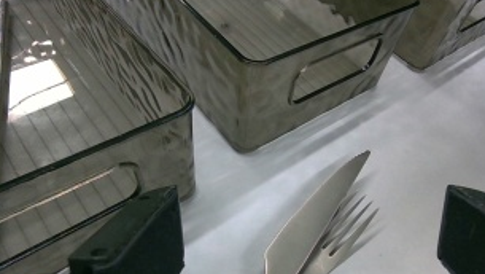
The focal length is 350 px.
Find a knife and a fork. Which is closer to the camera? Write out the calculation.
Knife: at (290, 247), depth: about 18.6 cm
Fork: at (333, 250), depth: about 20.7 cm
Depths: 18.6 < 20.7
Closer: knife
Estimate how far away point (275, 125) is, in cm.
23.3
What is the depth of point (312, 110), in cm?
25.3
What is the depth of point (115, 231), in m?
0.073
